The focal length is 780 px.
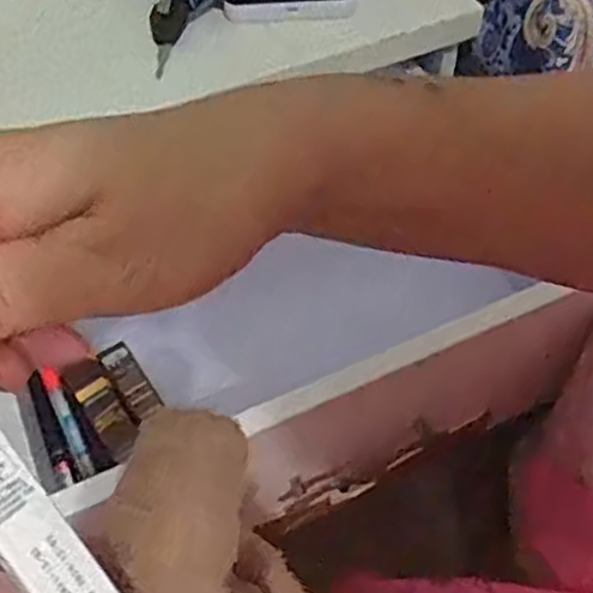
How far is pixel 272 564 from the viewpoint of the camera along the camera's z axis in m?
0.253

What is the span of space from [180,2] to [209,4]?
2.6 cm

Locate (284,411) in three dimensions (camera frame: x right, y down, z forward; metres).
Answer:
(-0.007, 0.065, 0.452)

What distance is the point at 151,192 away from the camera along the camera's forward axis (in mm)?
179

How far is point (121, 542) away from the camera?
21.5 cm

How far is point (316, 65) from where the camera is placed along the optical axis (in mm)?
598

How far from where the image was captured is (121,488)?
0.218m

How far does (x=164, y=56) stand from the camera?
1.907 ft

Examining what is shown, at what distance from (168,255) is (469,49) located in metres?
0.570

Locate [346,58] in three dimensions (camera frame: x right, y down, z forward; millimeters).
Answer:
(39, -187, 603)

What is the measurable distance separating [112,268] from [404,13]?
1.611 feet

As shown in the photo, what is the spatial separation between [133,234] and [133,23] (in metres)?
0.470

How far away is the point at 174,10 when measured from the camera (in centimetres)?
59.6

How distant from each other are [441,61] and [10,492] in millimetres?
578

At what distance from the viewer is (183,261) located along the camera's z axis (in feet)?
0.609

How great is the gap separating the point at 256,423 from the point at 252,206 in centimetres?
27.8

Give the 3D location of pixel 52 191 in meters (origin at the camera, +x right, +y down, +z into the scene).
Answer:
(-0.055, -0.024, 0.176)

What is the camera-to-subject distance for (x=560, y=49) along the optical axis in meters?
0.611
